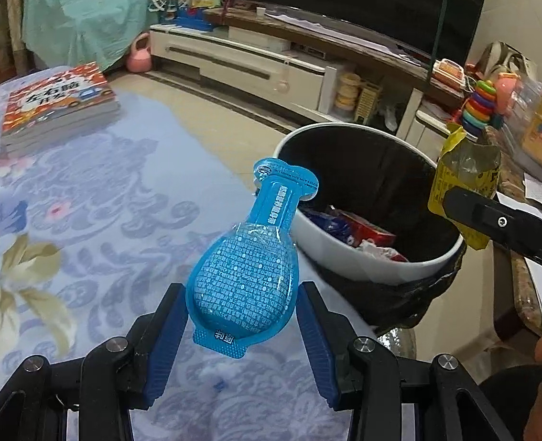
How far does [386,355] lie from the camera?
0.074 metres

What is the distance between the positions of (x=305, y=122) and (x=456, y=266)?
1176mm

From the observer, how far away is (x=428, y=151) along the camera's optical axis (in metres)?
0.993

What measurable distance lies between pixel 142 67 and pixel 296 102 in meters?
1.040

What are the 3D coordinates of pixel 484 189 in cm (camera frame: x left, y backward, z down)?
(-12.4, -13.7, -1.7)

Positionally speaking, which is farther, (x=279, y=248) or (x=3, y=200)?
(x=3, y=200)

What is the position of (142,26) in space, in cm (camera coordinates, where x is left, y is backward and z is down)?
(74.9, -138.1, -118.3)

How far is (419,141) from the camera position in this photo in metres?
1.001

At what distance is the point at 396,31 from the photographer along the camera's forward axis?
3.098ft

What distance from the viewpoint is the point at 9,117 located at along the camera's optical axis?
0.812 ft

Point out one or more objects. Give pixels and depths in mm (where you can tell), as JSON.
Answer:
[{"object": "white cabinet", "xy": [254, 59], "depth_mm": 1198}, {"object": "yellow bag", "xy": [464, 178], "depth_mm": 135}, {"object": "blue bottle-shaped plastic packet", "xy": [248, 263], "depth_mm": 116}, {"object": "white trash bin", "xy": [373, 254]}]

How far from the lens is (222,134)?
1.199 metres

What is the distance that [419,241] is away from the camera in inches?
12.42

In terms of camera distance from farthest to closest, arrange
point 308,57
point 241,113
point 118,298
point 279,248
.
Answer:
point 241,113, point 308,57, point 118,298, point 279,248

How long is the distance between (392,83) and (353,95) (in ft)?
0.665

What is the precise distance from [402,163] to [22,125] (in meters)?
0.456

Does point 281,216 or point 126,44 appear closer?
point 281,216

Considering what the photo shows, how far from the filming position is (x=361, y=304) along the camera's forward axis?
0.662 ft
